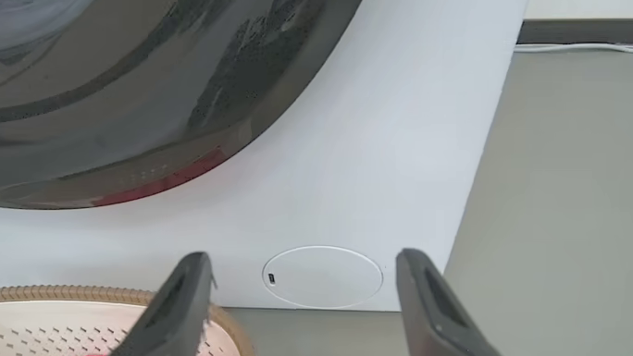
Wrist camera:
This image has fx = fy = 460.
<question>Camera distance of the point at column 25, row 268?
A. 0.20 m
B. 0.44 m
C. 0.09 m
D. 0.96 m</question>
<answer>B.</answer>
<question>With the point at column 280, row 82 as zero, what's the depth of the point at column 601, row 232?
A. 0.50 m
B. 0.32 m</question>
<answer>B.</answer>
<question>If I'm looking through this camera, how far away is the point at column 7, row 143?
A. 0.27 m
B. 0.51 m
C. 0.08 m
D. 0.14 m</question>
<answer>A.</answer>
